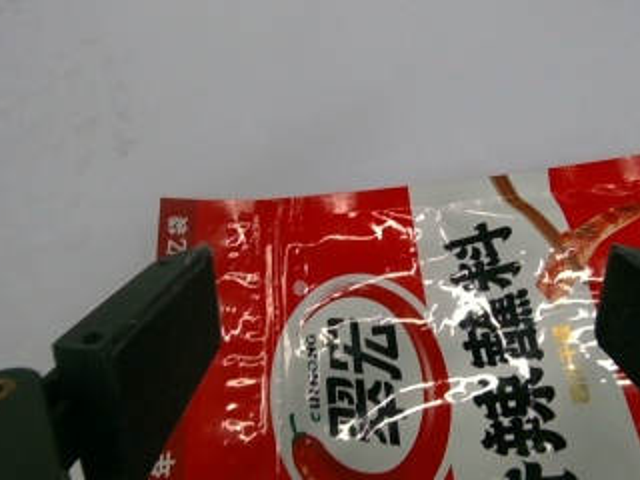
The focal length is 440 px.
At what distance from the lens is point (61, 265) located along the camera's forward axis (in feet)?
0.678

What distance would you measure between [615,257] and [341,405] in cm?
10.4

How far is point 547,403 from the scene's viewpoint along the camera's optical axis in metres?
0.138

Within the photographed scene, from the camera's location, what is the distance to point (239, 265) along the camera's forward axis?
0.585 ft

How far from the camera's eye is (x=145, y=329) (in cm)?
7.0

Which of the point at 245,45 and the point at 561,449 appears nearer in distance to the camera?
the point at 561,449

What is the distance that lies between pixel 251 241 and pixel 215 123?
0.083 m

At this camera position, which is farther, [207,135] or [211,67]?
[211,67]

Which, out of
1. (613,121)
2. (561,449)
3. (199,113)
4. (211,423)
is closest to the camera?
(561,449)

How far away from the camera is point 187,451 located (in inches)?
6.04

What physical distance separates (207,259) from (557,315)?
122mm

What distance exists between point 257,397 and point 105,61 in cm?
21.9

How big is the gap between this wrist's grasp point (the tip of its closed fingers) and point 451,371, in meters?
0.061

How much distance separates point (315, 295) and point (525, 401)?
8.4cm

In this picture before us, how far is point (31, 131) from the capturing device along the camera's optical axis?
0.248 m

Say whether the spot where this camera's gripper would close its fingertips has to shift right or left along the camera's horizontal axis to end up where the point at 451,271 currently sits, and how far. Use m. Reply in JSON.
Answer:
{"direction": "right", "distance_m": 0.031}

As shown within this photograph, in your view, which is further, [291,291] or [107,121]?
[107,121]

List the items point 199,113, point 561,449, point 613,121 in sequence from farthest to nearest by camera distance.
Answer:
1. point 199,113
2. point 613,121
3. point 561,449

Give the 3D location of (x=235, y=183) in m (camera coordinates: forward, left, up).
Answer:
(0.212, 0.040, 0.027)

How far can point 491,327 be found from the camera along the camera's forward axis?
6.07 inches

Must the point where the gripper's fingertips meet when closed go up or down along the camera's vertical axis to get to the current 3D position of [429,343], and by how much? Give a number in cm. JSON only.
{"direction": "down", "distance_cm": 3.0}

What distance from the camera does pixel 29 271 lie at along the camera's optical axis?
0.682 ft

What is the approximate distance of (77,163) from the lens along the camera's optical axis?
23.3cm

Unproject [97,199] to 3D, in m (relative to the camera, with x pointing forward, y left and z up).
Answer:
(0.221, 0.107, 0.020)

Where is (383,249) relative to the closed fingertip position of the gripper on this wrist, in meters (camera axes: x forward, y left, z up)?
(0.063, -0.006, 0.004)

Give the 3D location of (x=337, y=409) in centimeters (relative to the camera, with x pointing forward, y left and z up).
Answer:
(15.3, -0.6, -6.0)

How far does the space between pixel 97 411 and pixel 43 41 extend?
0.969ft
